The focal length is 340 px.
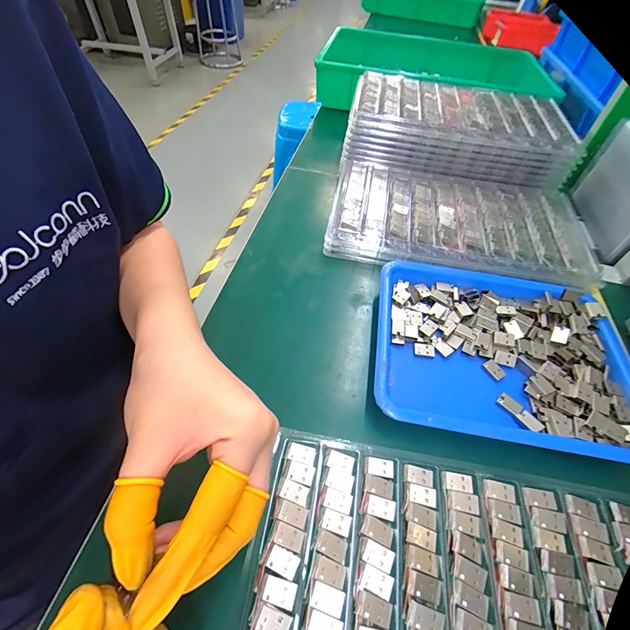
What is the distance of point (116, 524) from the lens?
0.139m

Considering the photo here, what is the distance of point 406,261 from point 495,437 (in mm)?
187

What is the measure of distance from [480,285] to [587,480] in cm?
18.2

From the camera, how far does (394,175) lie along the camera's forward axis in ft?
1.527

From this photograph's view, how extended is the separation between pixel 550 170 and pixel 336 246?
0.304m

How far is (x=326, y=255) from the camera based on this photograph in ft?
1.284

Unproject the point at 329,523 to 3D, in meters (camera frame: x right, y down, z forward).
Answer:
(0.010, 0.134, 0.216)

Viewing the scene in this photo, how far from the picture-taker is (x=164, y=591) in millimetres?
131

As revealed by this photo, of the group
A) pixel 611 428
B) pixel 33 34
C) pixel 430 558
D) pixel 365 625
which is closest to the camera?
pixel 33 34

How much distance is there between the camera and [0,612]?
0.959 feet

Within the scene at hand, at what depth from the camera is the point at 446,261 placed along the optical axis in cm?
36.3

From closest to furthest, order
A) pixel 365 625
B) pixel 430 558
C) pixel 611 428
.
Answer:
1. pixel 365 625
2. pixel 430 558
3. pixel 611 428

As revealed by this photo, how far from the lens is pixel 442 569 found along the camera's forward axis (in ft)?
0.673

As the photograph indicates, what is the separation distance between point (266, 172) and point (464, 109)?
63.88 inches

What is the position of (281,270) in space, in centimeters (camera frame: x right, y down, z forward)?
(-3.6, -4.9, 37.2)

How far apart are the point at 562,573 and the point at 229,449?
0.221 metres

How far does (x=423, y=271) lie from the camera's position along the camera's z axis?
34.9 cm

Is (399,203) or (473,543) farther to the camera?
(399,203)

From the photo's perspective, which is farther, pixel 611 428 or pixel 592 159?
pixel 592 159

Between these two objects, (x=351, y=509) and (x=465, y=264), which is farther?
(x=465, y=264)

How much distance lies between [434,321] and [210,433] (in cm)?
23.8

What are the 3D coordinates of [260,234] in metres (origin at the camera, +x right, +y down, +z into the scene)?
(-0.066, -0.098, 0.409)

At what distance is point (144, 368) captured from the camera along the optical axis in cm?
17.1
